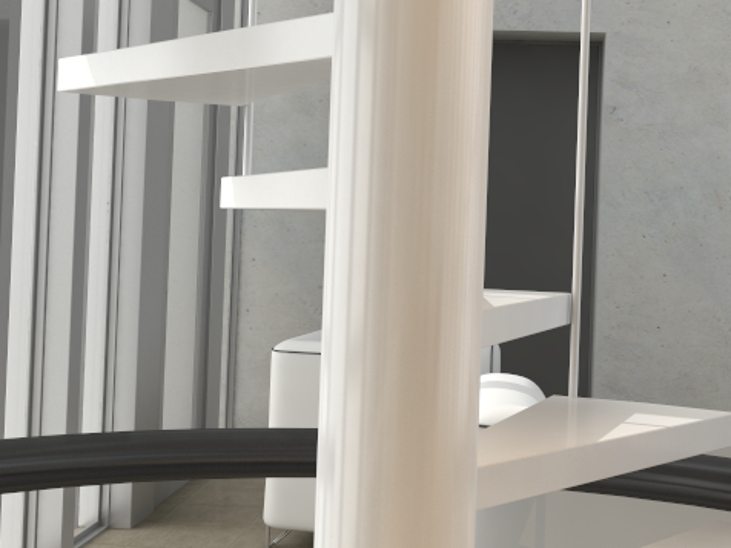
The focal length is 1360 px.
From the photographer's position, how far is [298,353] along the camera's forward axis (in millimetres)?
4573

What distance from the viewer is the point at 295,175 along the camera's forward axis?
2103 mm

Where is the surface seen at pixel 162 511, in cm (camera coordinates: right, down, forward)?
(-77, 90, 523)

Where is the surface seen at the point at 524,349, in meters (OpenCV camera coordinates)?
(0.83, 0.39, 7.09)

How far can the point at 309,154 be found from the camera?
683 centimetres

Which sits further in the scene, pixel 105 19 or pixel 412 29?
pixel 105 19

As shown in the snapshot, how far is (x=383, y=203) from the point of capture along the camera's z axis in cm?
161

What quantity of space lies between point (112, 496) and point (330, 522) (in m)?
3.42

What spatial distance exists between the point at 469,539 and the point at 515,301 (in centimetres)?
67

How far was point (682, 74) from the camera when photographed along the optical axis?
6600 millimetres

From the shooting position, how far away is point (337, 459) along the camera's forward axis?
1647mm

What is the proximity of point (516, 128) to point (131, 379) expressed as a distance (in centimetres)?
292

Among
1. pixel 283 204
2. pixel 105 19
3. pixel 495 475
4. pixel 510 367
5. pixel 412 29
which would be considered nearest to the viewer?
pixel 412 29

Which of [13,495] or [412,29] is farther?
[13,495]

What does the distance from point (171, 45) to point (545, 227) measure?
5.07 meters

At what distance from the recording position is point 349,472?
1633mm

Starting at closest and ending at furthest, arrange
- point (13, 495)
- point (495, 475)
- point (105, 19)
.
point (495, 475), point (13, 495), point (105, 19)

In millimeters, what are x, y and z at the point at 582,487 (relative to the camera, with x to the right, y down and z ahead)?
(429, 420, 2700)

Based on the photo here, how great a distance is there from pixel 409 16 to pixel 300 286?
208 inches

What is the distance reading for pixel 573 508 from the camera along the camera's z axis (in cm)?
302

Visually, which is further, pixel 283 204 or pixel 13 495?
pixel 13 495

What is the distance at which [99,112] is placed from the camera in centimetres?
470

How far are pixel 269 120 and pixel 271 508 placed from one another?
8.96 ft
